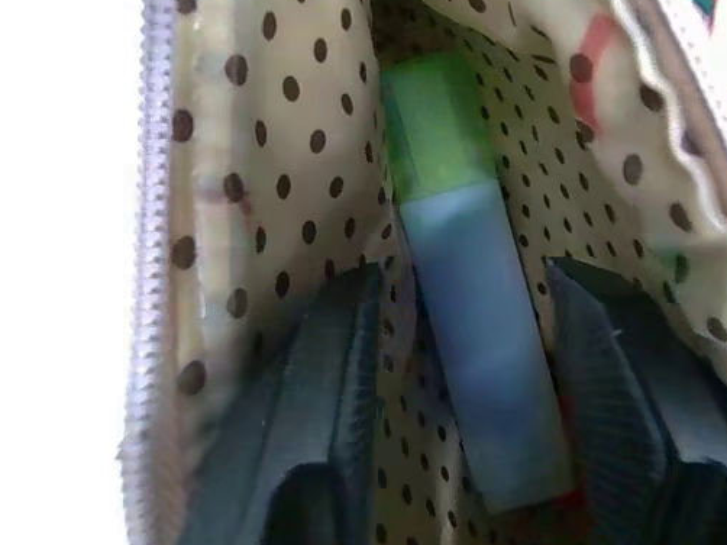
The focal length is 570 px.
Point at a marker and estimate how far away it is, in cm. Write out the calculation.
Position in the image: (469, 348)
Edge pixels: (415, 60), (529, 505)
Size in pixels = √((529 - 415)² + (505 - 60)²) = 459 px
Physical size ≈ 9.7 cm
Depth = focal length · physical size / size in pixels = 570 · 9.7 / 459 = 12.0 cm
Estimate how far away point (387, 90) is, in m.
0.121
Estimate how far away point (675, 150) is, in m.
0.062
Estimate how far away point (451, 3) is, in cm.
9.5
